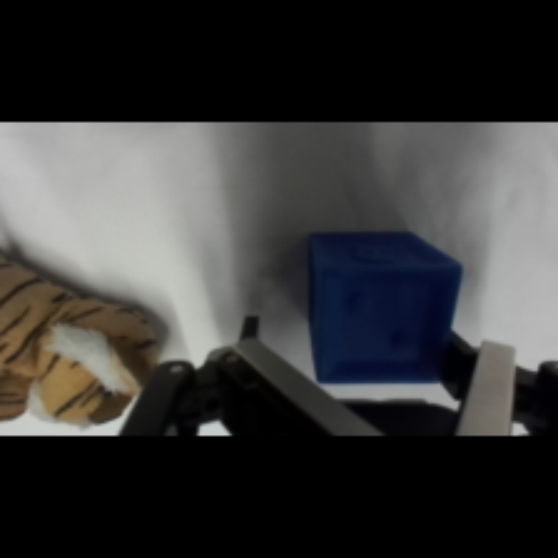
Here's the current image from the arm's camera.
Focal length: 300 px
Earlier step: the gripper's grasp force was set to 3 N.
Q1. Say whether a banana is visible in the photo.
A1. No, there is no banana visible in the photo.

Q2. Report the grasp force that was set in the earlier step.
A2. 3 N

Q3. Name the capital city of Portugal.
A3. Lisbon

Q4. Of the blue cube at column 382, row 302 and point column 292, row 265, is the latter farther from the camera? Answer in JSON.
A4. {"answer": true}

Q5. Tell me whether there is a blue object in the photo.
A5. Yes, there is a blue object in the photo.

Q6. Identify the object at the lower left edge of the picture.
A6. A striped tiger-like plush

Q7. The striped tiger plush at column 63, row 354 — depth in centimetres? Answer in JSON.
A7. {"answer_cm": 12.8}

